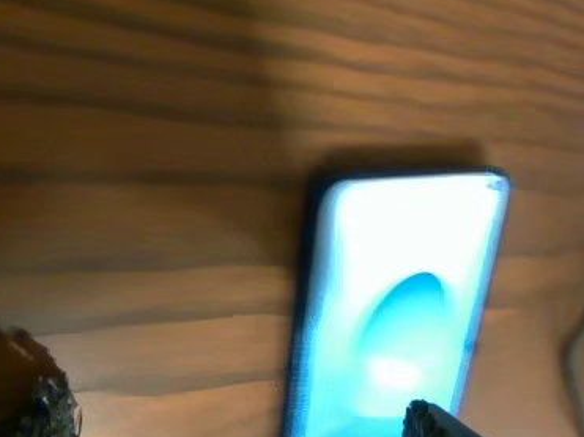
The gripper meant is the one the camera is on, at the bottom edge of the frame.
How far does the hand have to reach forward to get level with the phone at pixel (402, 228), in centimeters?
4.5 cm
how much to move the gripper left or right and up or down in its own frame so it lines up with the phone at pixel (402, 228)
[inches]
right: 1.7 in, up: 0.8 in
